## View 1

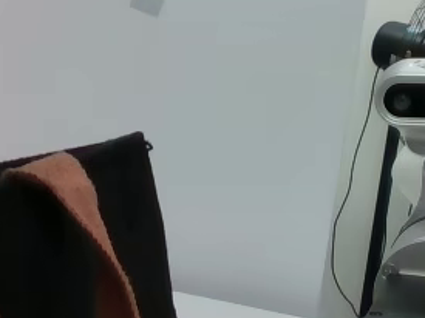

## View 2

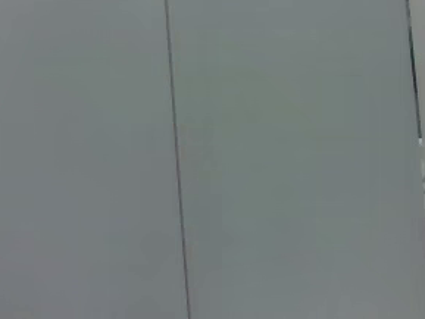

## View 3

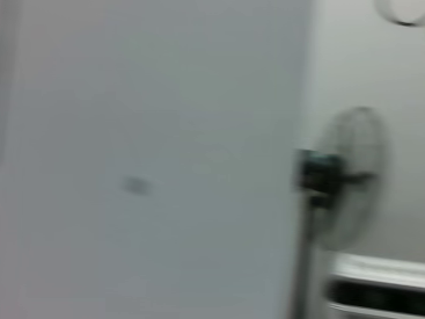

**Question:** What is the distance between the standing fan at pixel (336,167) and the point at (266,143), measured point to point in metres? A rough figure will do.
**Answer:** 1.60

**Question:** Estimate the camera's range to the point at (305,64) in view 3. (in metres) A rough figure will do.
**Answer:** 0.85

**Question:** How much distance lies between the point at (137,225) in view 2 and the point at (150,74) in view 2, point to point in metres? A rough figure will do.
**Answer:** 0.11

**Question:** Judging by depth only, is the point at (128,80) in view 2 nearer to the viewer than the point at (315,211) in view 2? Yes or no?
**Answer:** yes

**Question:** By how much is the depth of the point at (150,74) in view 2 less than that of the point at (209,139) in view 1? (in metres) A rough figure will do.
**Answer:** 0.22

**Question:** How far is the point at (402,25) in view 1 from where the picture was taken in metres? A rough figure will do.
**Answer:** 2.37

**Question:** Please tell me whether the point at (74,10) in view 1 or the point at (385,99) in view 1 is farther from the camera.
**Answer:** point at (74,10) in view 1

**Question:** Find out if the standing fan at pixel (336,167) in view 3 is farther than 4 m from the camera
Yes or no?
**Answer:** no

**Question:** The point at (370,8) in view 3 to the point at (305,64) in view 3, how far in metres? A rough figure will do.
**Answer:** 1.64

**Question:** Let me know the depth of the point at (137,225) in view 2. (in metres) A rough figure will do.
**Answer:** 0.63

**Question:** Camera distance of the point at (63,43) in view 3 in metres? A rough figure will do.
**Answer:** 0.88

